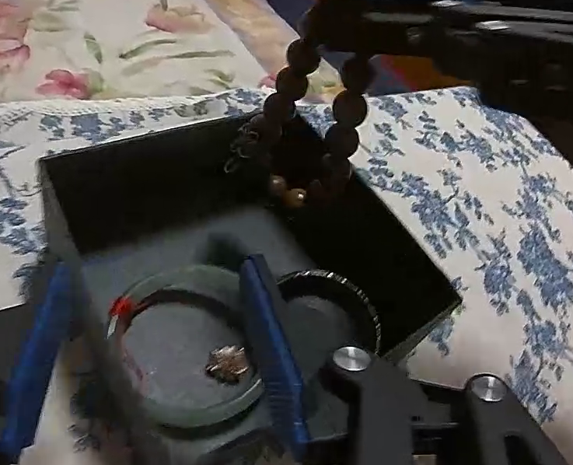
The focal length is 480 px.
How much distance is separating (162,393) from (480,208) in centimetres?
24.7

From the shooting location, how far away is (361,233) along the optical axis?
22.0cm

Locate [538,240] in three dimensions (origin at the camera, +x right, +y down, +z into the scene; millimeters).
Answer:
(190, 14, 321)

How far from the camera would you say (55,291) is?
0.10 meters

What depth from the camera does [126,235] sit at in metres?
0.22

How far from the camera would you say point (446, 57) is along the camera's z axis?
103 millimetres

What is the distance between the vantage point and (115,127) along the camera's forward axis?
646mm

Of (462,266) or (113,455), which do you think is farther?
(462,266)

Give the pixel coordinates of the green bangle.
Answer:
(197, 397)

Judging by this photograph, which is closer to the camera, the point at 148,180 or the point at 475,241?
the point at 148,180

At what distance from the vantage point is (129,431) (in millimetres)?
156

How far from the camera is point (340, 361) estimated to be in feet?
0.28

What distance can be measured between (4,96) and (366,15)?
27.97 inches

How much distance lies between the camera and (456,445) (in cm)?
7.7

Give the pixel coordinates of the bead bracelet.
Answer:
(312, 132)

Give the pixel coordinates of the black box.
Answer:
(235, 210)

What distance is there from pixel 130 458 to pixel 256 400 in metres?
0.06

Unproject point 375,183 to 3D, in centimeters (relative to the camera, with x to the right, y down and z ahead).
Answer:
(5.8, -3.0, 30.7)

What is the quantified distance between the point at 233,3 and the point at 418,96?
814mm

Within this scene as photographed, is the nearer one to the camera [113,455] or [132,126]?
[113,455]
